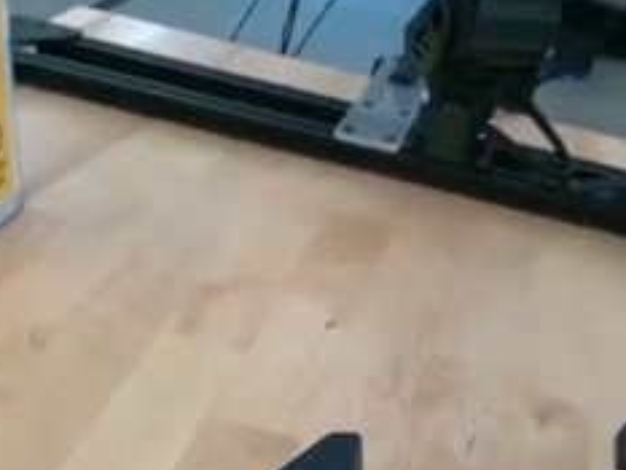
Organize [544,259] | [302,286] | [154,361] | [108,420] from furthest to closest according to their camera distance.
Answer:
[544,259]
[302,286]
[154,361]
[108,420]

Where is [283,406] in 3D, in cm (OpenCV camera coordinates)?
(-1.4, 8.6, 43.4)

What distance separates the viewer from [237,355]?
0.465 metres

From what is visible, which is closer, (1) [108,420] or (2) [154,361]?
(1) [108,420]

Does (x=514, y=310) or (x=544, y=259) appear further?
(x=544, y=259)

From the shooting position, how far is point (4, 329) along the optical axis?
0.464 metres

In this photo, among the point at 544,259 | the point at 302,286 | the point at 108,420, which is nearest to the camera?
the point at 108,420

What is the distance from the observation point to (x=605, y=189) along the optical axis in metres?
0.631

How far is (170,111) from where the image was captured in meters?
0.687

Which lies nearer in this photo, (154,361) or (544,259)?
(154,361)

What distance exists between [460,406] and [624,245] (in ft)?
0.777

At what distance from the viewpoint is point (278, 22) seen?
125.86 inches

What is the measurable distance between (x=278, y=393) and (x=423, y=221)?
0.210 m

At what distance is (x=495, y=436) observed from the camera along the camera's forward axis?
430mm

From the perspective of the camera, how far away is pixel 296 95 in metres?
0.714

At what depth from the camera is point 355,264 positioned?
0.551 metres

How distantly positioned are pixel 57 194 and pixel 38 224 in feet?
0.117

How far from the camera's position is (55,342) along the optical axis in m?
0.459

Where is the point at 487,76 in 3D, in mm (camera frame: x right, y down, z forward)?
(126, -112, 621)

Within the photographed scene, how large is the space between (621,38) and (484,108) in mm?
389

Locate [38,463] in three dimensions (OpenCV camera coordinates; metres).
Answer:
(-0.119, 0.101, 0.390)

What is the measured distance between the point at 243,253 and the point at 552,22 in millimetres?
257

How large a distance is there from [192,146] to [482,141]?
0.215 metres
